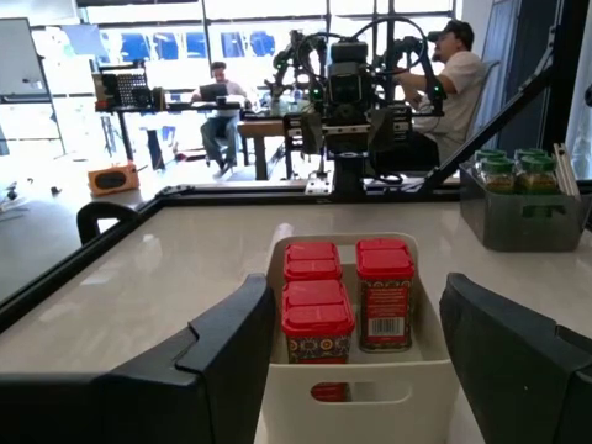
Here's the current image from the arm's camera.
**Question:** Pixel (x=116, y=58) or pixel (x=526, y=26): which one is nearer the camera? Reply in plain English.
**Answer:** Pixel (x=526, y=26) is closest.

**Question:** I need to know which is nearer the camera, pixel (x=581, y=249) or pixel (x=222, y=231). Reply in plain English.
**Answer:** It looks like pixel (x=581, y=249) is nearer.

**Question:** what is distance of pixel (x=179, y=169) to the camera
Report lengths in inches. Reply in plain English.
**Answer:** Pixel (x=179, y=169) sits about 130.8 inches away.

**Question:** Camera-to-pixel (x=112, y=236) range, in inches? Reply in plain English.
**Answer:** It's about 25.2 inches away.

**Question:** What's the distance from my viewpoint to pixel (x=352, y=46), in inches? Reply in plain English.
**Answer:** Depth: 20.1 inches.

